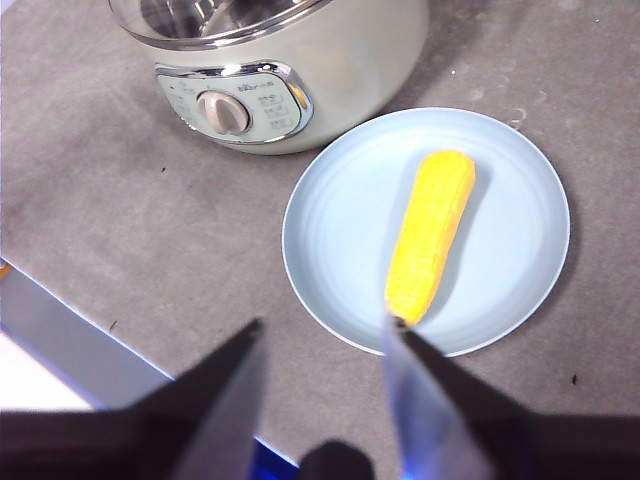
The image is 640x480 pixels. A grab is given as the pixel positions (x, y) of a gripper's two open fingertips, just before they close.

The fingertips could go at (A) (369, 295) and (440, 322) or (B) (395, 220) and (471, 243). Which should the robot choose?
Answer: B

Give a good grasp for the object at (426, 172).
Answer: [[393, 231], [468, 251]]

